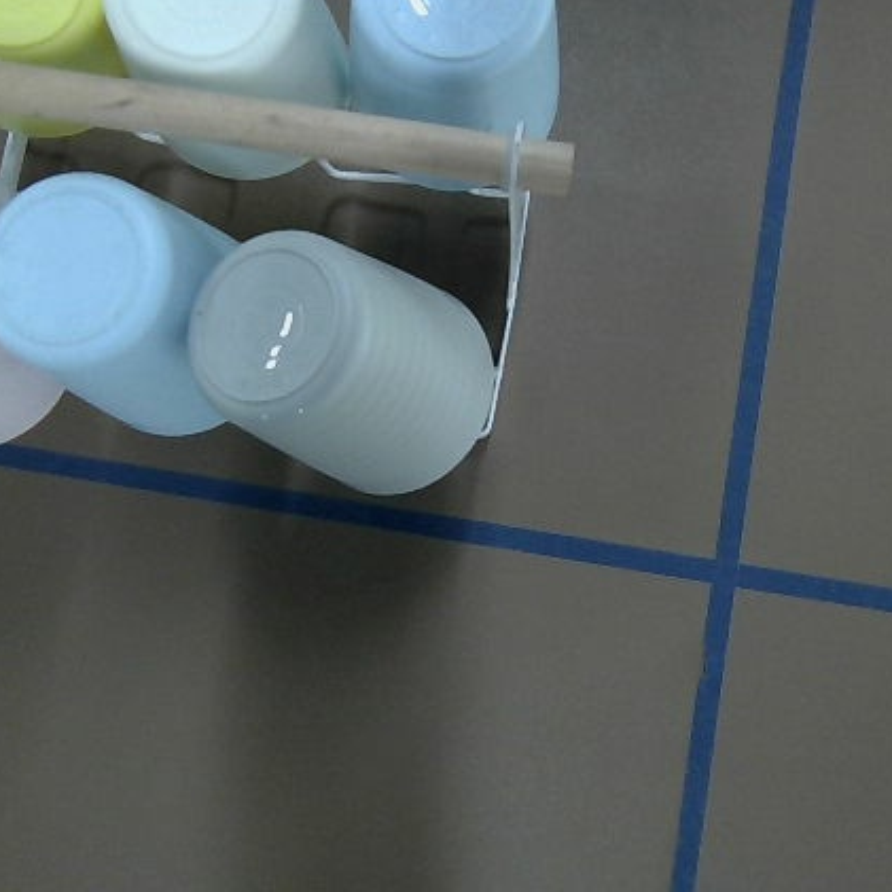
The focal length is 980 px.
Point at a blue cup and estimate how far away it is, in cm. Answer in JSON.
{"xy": [92, 268], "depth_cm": 26.5}
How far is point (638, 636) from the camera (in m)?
0.405
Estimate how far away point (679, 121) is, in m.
0.432
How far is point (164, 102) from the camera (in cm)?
25.5
